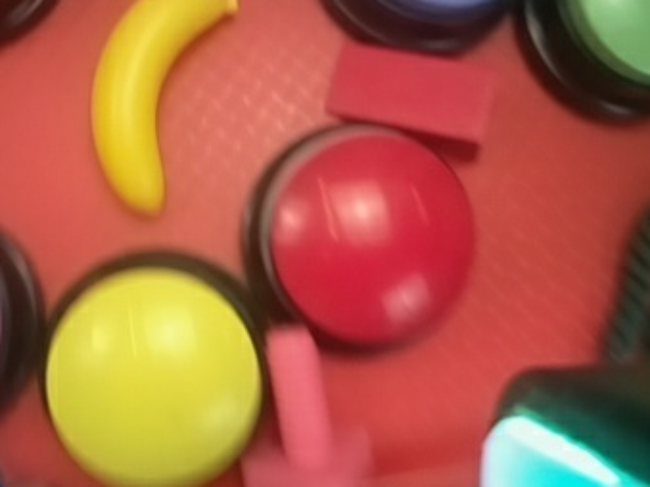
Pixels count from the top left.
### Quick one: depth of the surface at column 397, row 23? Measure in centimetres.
24.1 centimetres.

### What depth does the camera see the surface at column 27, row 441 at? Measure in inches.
8.7 inches.

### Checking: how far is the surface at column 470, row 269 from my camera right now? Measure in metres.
0.257 metres.

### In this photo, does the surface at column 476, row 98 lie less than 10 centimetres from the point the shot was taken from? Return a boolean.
False

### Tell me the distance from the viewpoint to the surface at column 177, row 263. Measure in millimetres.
222 millimetres.

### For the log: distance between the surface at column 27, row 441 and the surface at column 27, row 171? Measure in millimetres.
101 millimetres.

